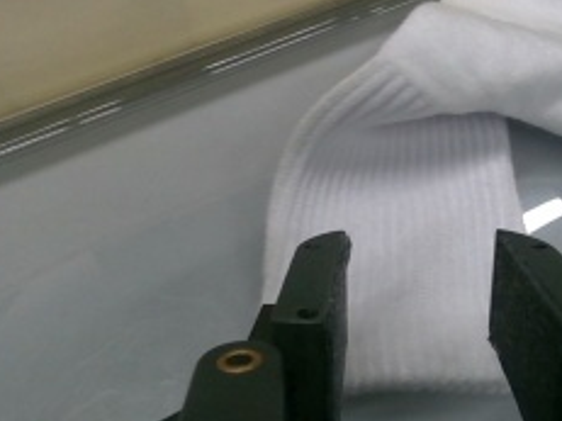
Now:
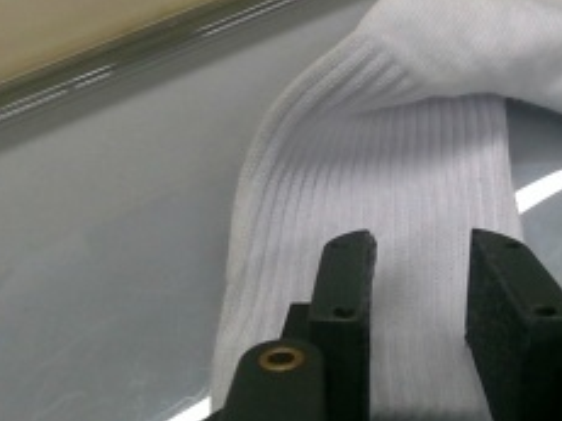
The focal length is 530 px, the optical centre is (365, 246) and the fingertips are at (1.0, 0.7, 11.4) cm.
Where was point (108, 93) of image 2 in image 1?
[136, 118]
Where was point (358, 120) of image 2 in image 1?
[376, 133]
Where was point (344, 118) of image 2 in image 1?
[363, 131]
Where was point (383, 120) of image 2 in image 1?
[398, 134]
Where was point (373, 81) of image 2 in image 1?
[390, 100]
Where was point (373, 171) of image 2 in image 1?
[391, 178]
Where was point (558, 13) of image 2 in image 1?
[556, 45]
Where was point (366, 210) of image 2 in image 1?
[385, 212]
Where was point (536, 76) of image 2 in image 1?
[534, 100]
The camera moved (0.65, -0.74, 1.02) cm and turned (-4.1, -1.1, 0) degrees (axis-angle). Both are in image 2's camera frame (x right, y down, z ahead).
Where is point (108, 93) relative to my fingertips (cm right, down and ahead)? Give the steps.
Match in image 1: (136, 118)
Lens distortion: small
Without the rotation = (136, 118) rotated by (4.1, 1.1, 0) degrees = (144, 78)
Parallax in x = 144 - 108 = 36 px
Pixels from centre = 144 - 365 = -221 px
Depth = (focal length * move right - pixels from centre * move ahead) / parallax = (530 * 0.65 - (-221) * 1.02) / 36 = (344.5 - (-225.42)) / 36 = 569.92 / 36 = 15.8 cm
Right of the camera = (x - centre x) * depth / focal length = (108 - 365) * 15.8 / 530 = -7.7 cm
Down from the camera = (y - centre y) * depth / focal length = (93 - 246) * 15.8 / 530 = -4.6 cm
Offset = (right, down, depth) - fingertips = (-7.7, -4.6, 15.8) - (1.0, 0.7, 11.4) = (-8.7, -5.3, 4.4) cm
Would the fingertips close on that exact spot? no
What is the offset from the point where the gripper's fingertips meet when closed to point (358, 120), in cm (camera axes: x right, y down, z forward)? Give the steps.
Match in image 1: (376, 133)
Lens distortion: small
Without the rotation = (376, 133) rotated by (4.1, 1.1, 0) degrees = (386, 93)
Parallax in x = 386 - 358 = 28 px
Pixels from centre = 386 - 365 = 21 px
Depth = (focal length * move right - pixels from centre * move ahead) / parallax = (530 * 0.65 - 21 * 1.02) / 28 = (344.5 - 21.42) / 28 = 323.08 / 28 = 11.5 cm
Right of the camera = (x - centre x) * depth / focal length = (358 - 365) * 11.5 / 530 = -0.2 cm
Down from the camera = (y - centre y) * depth / focal length = (120 - 246) * 11.5 / 530 = -2.7 cm
Offset = (right, down, depth) - fingertips = (-0.2, -2.7, 11.5) - (1.0, 0.7, 11.4) = (-1.2, -3.4, 0.1) cm
Would the fingertips close on that exact spot? no
